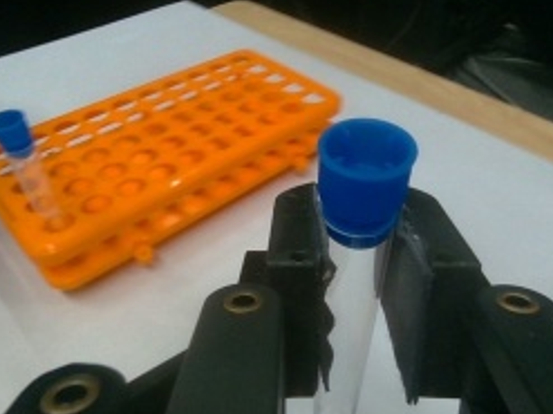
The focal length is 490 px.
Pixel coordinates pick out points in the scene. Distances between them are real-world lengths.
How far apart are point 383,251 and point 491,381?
2.7cm

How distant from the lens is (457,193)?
361 mm

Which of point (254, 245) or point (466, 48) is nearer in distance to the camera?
point (254, 245)

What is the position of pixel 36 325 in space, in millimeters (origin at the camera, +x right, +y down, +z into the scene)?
(-136, 68, 285)

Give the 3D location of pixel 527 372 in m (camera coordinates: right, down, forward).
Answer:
(0.029, 0.019, 0.054)

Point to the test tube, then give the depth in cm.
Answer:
(352, 269), 8.4 cm

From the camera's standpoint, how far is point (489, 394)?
6.7 centimetres

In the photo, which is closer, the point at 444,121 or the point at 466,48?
the point at 444,121

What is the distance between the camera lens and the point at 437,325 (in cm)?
7.6

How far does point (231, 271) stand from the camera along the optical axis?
1.020 feet

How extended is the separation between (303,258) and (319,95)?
1.039 feet

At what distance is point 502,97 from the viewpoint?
1674 millimetres

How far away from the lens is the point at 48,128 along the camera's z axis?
346 millimetres

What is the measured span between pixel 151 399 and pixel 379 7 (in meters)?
1.65

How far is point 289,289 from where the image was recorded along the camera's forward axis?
0.248ft

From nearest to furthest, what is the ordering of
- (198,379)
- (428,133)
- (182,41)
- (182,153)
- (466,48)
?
(198,379) → (182,153) → (428,133) → (182,41) → (466,48)

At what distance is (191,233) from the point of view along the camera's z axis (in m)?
0.34

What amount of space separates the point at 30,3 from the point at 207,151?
0.93m
